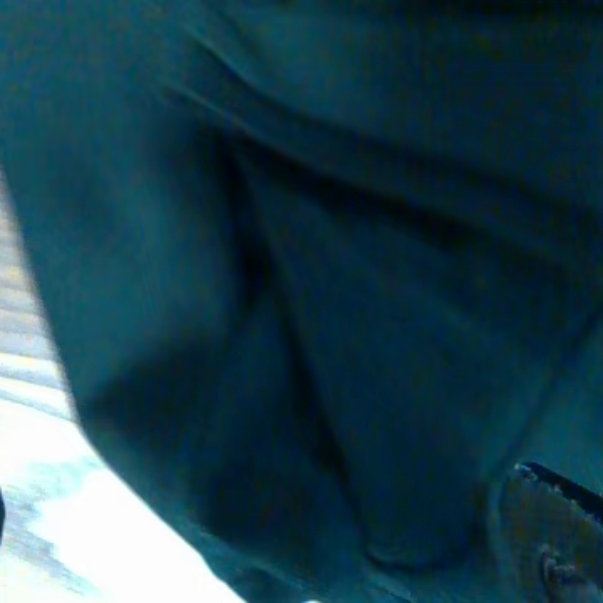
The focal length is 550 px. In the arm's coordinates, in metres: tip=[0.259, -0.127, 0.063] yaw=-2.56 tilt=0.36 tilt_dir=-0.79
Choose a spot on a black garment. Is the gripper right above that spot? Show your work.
Black garment: pixel (399, 216)
Spot straight below the gripper: (267, 385)
Gap right in the image ≈ 0.038 m
Gap up in the image ≈ 0.053 m
Image right, in the arm's axes = (cos(yaw), sin(yaw)) = (cos(-2.56), sin(-2.56)) = (-0.836, -0.549)
Image up, in the arm's axes = (-sin(yaw), cos(yaw)) = (0.549, -0.836)
Move = gap right × image right + gap up × image up = 0.038 × (-0.836, -0.549) + 0.053 × (0.549, -0.836) = (-0.003, -0.065) m
New position = tip + move = (0.259, -0.127) + (-0.003, -0.065) = (0.256, -0.192) m
Distance to move = √((-0.003)² + (-0.065)²) = 0.065 m
Lined up (within 0.02 m)? 0.065 ≥ 0.02, so no
